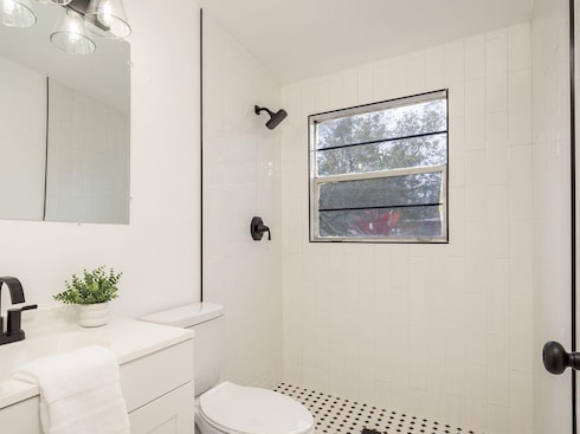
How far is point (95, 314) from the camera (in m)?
1.192
